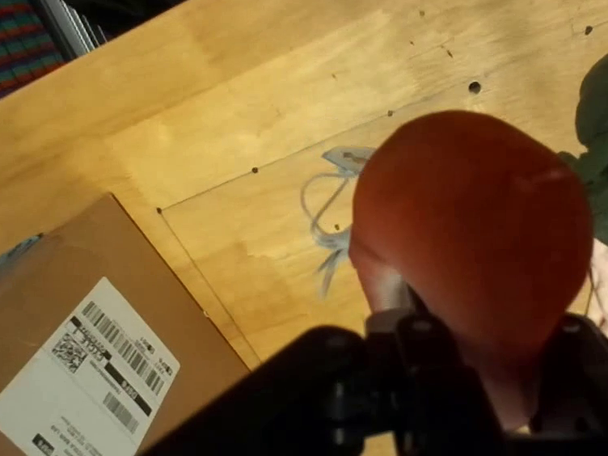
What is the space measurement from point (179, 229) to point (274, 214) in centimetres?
9.3

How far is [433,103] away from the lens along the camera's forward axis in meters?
0.465

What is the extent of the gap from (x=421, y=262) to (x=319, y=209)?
0.392 m

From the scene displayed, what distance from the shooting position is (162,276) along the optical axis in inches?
22.06

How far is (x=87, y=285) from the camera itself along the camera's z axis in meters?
0.467

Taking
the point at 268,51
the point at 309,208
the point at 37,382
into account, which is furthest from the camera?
the point at 309,208

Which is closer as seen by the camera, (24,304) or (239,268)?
(24,304)

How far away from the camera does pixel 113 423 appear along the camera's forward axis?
0.430m

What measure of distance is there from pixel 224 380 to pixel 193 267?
11.1cm

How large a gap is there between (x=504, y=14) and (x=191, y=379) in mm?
392

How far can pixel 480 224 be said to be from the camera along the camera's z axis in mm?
129

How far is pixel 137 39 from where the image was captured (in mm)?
488

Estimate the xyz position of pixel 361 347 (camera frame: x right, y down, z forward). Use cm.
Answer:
(1.2, 2.5, 12.2)

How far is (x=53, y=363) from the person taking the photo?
1.335 ft

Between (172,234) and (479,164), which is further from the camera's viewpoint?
(172,234)

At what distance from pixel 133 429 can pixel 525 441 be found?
0.401 m

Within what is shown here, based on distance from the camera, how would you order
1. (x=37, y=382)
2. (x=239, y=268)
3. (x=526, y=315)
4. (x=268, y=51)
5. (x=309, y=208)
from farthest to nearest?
(x=239, y=268) > (x=309, y=208) > (x=268, y=51) > (x=37, y=382) > (x=526, y=315)

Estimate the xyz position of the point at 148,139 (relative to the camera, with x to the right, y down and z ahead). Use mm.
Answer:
(-134, -77, 527)

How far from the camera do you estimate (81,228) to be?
491mm

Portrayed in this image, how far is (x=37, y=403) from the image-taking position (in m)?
0.384

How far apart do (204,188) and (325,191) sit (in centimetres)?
10.9

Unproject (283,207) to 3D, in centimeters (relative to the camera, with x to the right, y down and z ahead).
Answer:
(-1.8, -1.9, 53.3)

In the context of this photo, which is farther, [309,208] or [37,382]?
[309,208]
